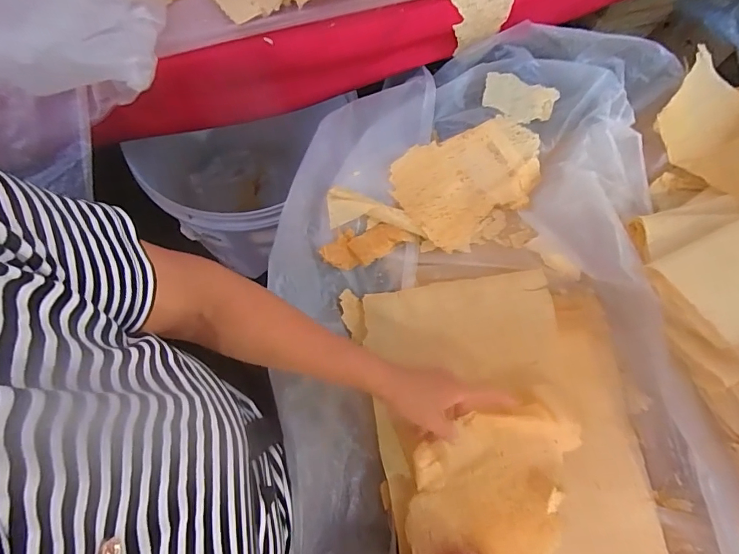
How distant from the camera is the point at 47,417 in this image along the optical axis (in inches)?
7.38

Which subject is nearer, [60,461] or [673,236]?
[60,461]

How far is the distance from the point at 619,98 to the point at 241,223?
0.629m

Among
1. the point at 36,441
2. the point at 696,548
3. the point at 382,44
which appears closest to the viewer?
the point at 36,441

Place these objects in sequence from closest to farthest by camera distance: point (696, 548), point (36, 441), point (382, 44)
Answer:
point (36, 441), point (696, 548), point (382, 44)

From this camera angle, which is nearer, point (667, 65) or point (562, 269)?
point (562, 269)

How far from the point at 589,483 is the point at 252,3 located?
77.5cm

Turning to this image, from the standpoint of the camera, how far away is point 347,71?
0.687m

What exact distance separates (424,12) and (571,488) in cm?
67.1

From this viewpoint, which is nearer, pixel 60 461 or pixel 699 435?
pixel 60 461

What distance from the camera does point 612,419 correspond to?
0.570 m

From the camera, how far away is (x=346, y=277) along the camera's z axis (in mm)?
605

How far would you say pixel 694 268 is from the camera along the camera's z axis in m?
0.540

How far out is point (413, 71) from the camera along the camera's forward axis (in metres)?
0.729

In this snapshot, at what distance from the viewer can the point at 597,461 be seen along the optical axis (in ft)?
1.813

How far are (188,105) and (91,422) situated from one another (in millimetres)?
579

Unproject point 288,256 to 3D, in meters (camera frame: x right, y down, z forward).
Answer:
(-0.108, -0.028, 0.572)

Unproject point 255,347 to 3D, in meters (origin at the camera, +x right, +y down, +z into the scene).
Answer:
(-0.115, 0.070, 0.432)

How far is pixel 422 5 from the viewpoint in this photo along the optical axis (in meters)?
0.640

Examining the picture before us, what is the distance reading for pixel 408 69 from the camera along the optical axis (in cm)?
72.7

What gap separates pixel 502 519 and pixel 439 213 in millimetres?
398

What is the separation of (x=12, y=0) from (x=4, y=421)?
62.5cm

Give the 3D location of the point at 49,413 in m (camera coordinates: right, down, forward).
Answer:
(-0.143, 0.061, 0.188)
